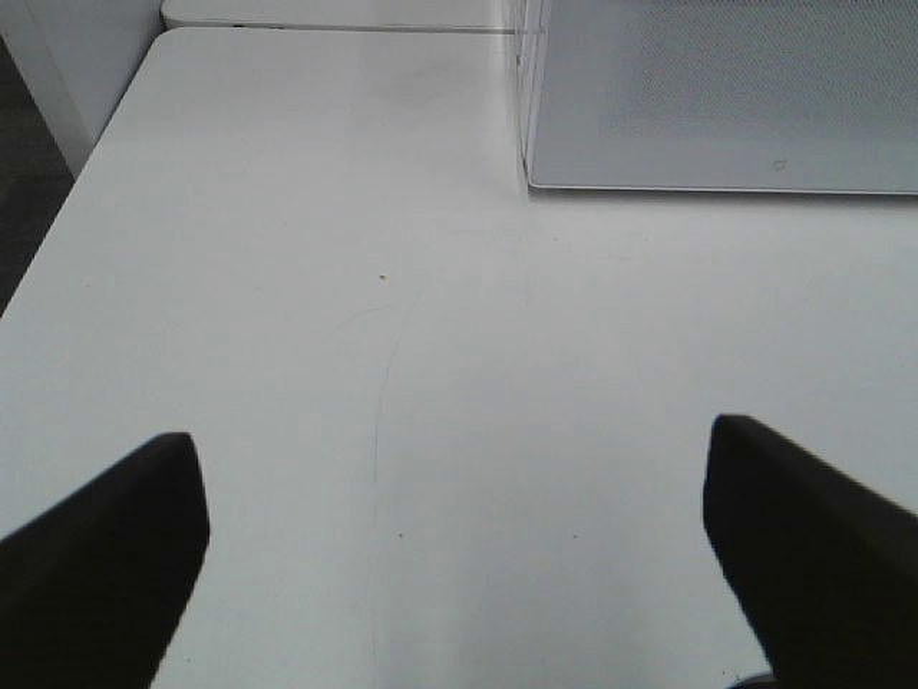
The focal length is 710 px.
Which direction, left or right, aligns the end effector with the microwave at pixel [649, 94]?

right

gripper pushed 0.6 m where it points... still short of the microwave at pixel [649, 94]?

no

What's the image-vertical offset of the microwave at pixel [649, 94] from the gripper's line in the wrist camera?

0.041 m up

